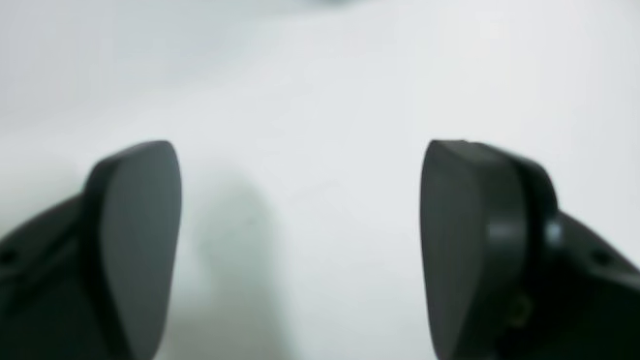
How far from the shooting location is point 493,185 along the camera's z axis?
0.081 metres

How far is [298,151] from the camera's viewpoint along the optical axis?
0.687ft

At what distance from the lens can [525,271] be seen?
0.078 meters

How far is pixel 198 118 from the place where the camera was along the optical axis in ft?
0.697

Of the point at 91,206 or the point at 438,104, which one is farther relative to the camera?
the point at 438,104

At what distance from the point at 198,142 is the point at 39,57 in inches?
3.09

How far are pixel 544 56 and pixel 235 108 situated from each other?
136mm

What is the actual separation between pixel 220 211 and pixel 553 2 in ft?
0.590

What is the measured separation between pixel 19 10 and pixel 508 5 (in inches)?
8.55

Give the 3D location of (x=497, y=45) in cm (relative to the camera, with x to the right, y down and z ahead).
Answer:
(7.8, -5.9, 23.6)

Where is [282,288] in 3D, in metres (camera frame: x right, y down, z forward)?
(-0.013, 0.039, 0.184)

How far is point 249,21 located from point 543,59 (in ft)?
0.426

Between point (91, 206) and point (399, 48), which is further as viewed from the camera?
point (399, 48)

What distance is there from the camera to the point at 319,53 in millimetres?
230

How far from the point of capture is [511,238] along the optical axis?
7.7 centimetres

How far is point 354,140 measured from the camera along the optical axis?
213mm

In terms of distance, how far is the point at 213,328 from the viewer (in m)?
0.176

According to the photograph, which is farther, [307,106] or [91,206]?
[307,106]

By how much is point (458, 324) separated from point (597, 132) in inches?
6.66

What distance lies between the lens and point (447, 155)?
9.7 cm

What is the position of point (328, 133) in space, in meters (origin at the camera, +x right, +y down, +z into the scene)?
(0.003, -0.019, 0.214)
